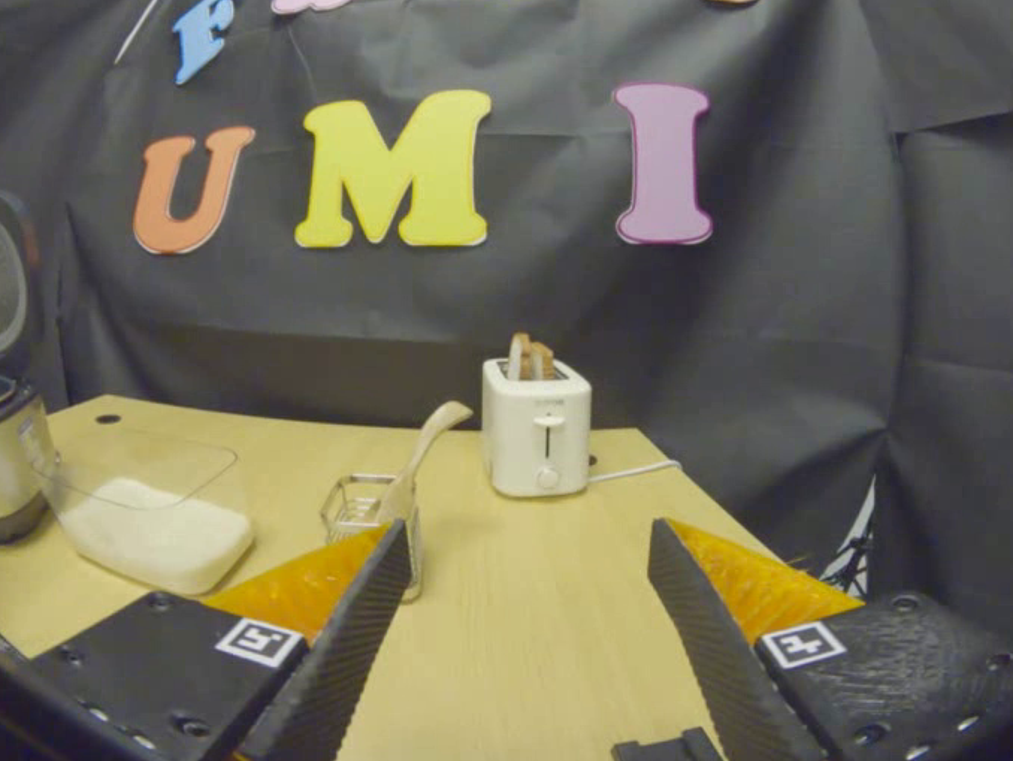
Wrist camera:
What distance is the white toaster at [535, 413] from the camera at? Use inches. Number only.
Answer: 21.7
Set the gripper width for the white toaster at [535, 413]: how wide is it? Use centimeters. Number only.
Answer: 12.6
